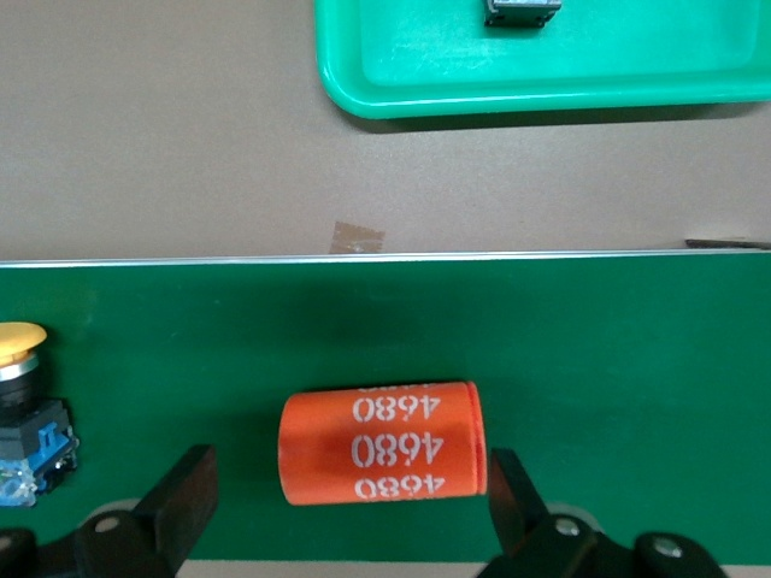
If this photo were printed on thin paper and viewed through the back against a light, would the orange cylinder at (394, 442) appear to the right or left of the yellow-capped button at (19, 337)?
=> left
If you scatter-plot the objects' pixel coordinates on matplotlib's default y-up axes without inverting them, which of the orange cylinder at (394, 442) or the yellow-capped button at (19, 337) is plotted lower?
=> the yellow-capped button
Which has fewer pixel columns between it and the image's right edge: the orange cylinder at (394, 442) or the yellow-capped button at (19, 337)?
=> the orange cylinder
